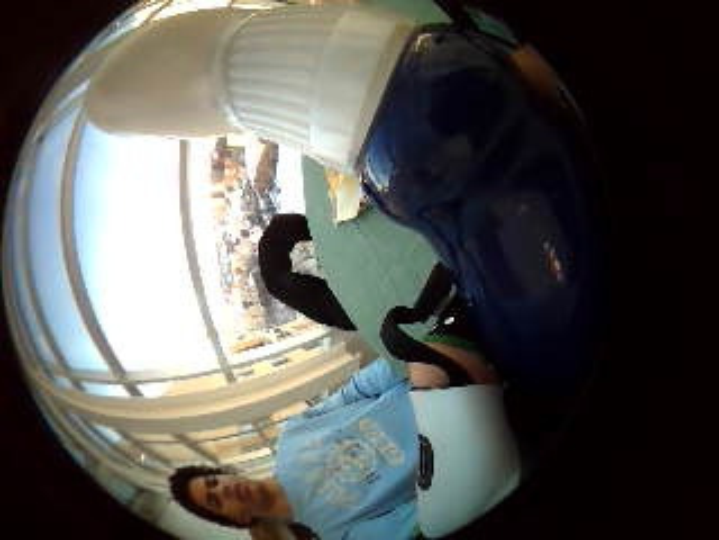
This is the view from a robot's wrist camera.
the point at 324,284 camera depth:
76.8 cm
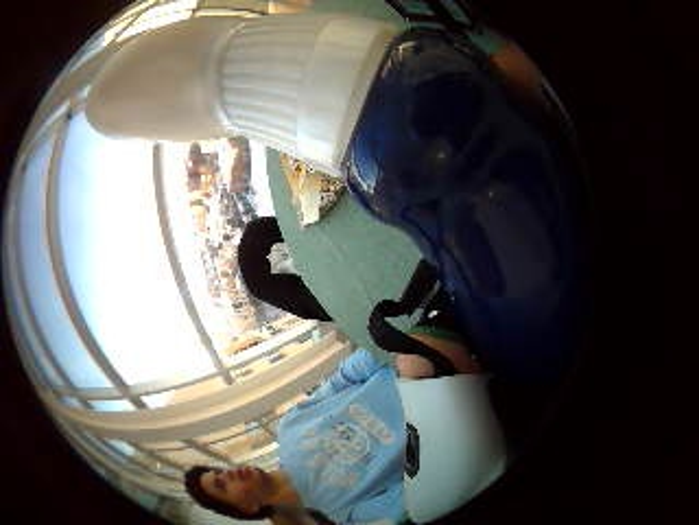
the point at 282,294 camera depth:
77.5 cm
